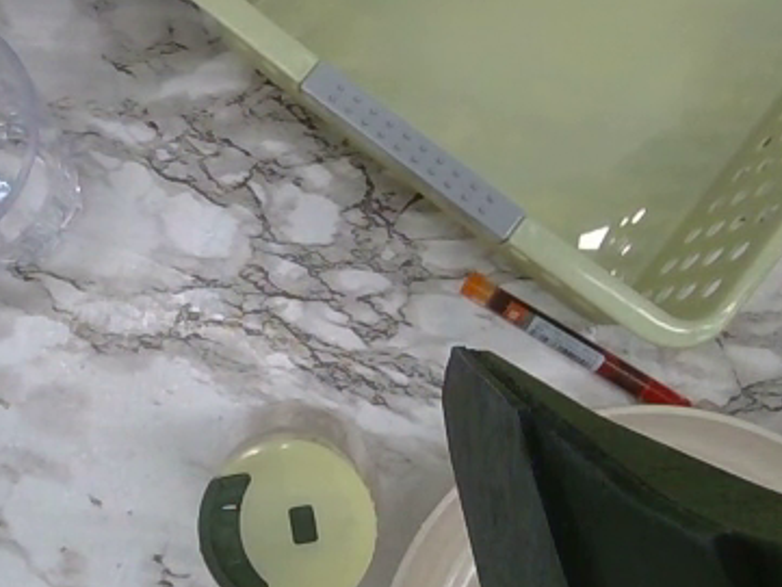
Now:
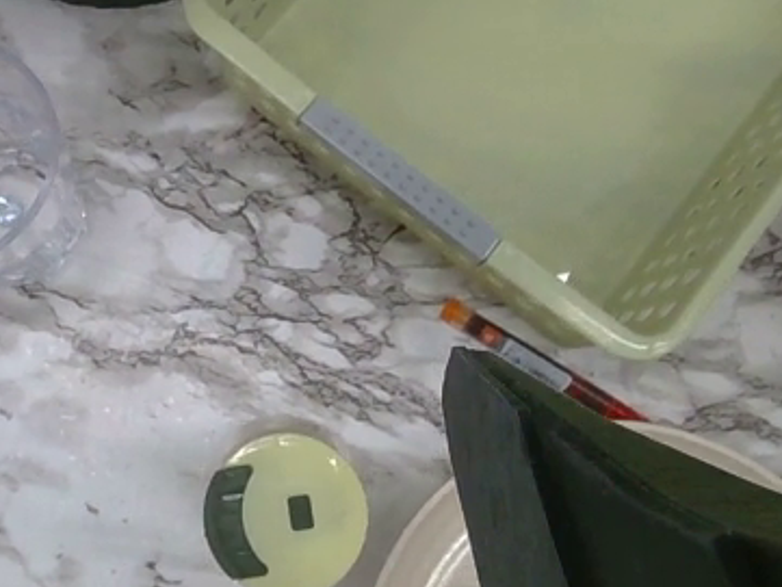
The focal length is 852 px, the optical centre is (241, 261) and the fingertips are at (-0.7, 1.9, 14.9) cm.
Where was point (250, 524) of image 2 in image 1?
[249, 538]
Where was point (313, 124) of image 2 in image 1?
[315, 92]
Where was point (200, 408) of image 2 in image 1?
[206, 394]
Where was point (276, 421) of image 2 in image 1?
[284, 409]
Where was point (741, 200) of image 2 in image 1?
out of view
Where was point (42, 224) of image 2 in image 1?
[28, 204]
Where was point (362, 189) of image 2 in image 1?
[375, 158]
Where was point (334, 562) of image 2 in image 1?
[341, 575]
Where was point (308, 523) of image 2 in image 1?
[311, 535]
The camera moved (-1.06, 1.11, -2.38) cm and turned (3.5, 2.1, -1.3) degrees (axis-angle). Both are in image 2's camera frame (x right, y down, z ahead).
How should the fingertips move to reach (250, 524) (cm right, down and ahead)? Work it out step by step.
Same point in image 1: (249, 538)
Lens distortion: small
Without the rotation = (249, 538) rotated by (-3.5, -2.1, 1.3) degrees = (211, 597)
Parallax in y = 597 - 524 = 73 px
Pixels from centre = 597 - 261 = 336 px
Depth = (focal length * move down - pixels from centre * move ahead) / parallax = (852 * 1.11 - 336 * (-2.38)) / 73 = (945.72 - (-799.68)) / 73 = 1745.4 / 73 = 23.9 cm
Right of the camera = (x - centre x) * depth / focal length = (250 - 241) * 23.9 / 852 = 0.3 cm
Down from the camera = (y - centre y) * depth / focal length = (524 - 261) * 23.9 / 852 = 7.4 cm
Offset = (right, down, depth) - fingertips = (0.3, 7.4, 23.9) - (-0.7, 1.9, 14.9) = (1.0, 5.5, 9.0) cm
Is that point where the fingertips would close? no
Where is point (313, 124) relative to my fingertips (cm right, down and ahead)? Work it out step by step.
Same point in image 1: (315, 92)
Lens distortion: small
Without the rotation = (315, 92) rotated by (-3.5, -2.1, 1.3) degrees = (286, 147)
Parallax in x = 286 - 313 = -27 px
Pixels from centre = 286 - 241 = 45 px
Depth = (focal length * move right - pixels from centre * move ahead) / parallax = (852 * (-1.06) - 45 * (-2.38)) / (-27) = (-903.12 - (-107.1)) / (-27) = -796.02 / (-27) = 29.5 cm
Right of the camera = (x - centre x) * depth / focal length = (313 - 241) * 29.5 / 852 = 2.5 cm
Down from the camera = (y - centre y) * depth / focal length = (124 - 261) * 29.5 / 852 = -4.7 cm
Offset = (right, down, depth) - fingertips = (2.5, -4.7, 29.5) - (-0.7, 1.9, 14.9) = (3.2, -6.6, 14.6) cm
Is that point where the fingertips would close? no
